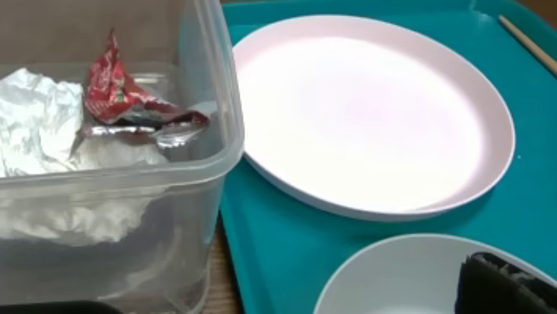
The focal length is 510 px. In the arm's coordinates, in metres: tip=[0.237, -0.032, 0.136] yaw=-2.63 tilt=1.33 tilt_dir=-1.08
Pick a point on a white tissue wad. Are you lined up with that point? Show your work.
White tissue wad: at (14, 135)
Going straight down, the gripper lands: below the picture
Gap right in the picture ≈ -0.098 m
Gap up in the picture ≈ 0.136 m
Picture right, in the arm's axes = (cos(yaw), sin(yaw)) = (cos(-2.63), sin(-2.63)) = (-0.872, -0.490)
Picture up, in the arm's axes = (-sin(yaw), cos(yaw)) = (0.490, -0.872)
Move = gap right · picture right + gap up · picture up = -0.098 · (-0.872, -0.490) + 0.136 · (0.490, -0.872) = (0.152, -0.071) m
New position = tip + move = (0.237, -0.032) + (0.152, -0.071) = (0.389, -0.103) m
Distance to move = √(0.152² + (-0.071)²) = 0.168 m
Lined up (within 0.02 m)? 0.168 ≥ 0.02, so no
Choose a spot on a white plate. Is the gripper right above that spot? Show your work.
White plate: at (380, 131)
Going straight down, the gripper lands: below the picture
Gap right in the picture ≈ 0.115 m
Gap up in the picture ≈ 0.184 m
Picture right, in the arm's axes = (cos(yaw), sin(yaw)) = (cos(-2.63), sin(-2.63)) = (-0.872, -0.490)
Picture up, in the arm's axes = (-sin(yaw), cos(yaw)) = (0.490, -0.872)
Move = gap right · picture right + gap up · picture up = 0.115 · (-0.872, -0.490) + 0.184 · (0.490, -0.872) = (-0.010, -0.217) m
New position = tip + move = (0.237, -0.032) + (-0.010, -0.217) = (0.227, -0.249) m
Distance to move = √((-0.010)² + (-0.217)²) = 0.217 m
Lined up (within 0.02 m)? 0.217 ≥ 0.02, so no
